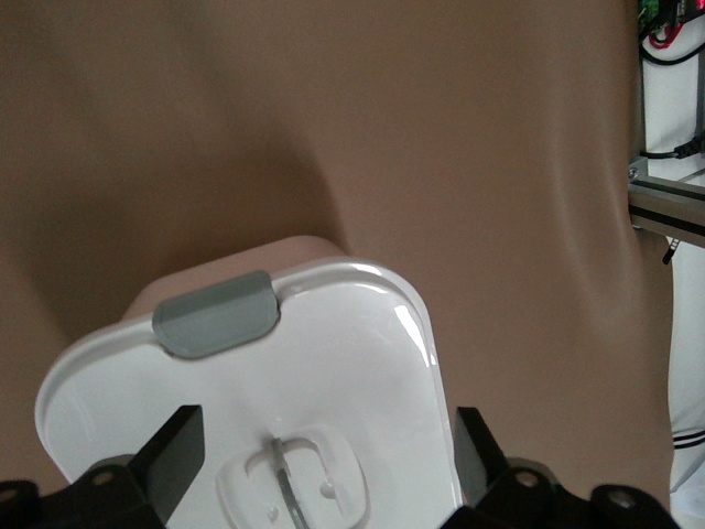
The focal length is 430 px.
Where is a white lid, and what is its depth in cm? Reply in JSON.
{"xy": [342, 382], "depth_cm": 26.6}
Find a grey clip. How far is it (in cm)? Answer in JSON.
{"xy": [204, 322], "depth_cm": 22.4}
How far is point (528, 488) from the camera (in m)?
0.101
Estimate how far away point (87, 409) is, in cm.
22.8
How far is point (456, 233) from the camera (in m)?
0.425
